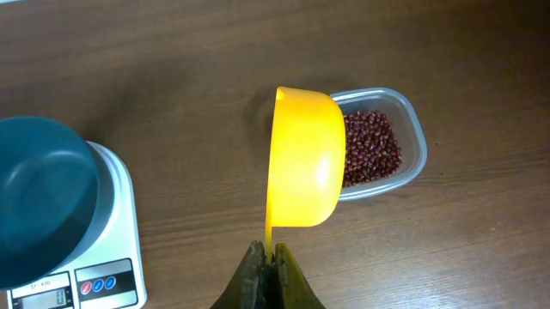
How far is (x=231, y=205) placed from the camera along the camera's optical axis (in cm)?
37.1

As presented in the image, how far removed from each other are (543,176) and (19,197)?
0.68 meters

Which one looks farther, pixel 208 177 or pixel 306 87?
pixel 306 87

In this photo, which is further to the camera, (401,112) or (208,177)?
(208,177)

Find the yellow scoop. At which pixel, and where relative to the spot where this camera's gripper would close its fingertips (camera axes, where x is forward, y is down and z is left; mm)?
[305, 159], offset (3, -33, -12)

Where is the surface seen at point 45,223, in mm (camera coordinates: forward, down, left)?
(325, 82, 268)

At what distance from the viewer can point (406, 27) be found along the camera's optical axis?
43.9cm

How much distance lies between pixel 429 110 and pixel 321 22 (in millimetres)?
211

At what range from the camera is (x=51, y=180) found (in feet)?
1.10

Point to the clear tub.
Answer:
(421, 148)

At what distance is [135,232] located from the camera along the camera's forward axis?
344 mm

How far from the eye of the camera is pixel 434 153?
389mm

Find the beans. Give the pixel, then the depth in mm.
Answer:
(371, 148), 345 mm

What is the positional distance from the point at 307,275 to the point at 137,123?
0.31 m

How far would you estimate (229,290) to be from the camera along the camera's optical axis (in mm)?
62

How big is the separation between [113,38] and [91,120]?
13.7 cm

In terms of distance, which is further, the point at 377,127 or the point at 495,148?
the point at 495,148

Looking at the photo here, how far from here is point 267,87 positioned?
412mm

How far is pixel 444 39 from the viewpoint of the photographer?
17.06 inches

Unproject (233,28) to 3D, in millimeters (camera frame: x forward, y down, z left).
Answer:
(436, -196, 62)
